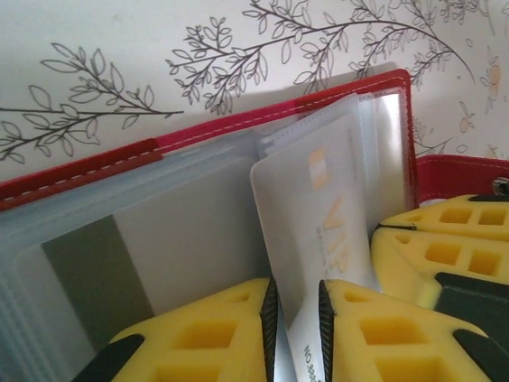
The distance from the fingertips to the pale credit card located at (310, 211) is 2 centimetres.
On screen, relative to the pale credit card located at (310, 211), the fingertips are lower.
